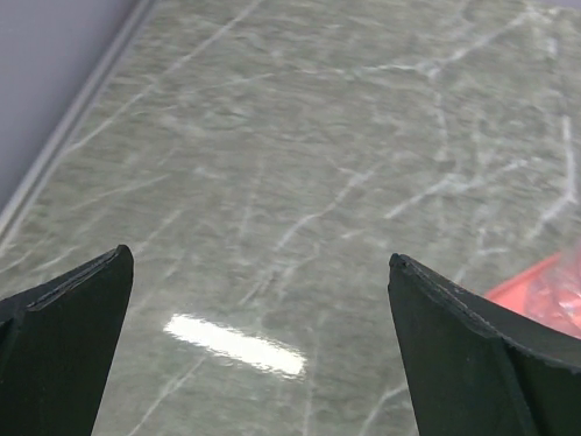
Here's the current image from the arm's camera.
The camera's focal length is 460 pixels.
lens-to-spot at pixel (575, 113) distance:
469 millimetres.
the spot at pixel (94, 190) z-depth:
413 millimetres.
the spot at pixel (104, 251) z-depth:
389 millimetres.
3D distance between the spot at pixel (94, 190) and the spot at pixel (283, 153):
179 millimetres.
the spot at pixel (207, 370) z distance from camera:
350 millimetres.
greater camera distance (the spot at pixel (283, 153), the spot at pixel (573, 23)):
The spot at pixel (573, 23).
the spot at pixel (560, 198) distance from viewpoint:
425 millimetres.
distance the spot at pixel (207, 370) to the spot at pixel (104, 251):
137 millimetres.
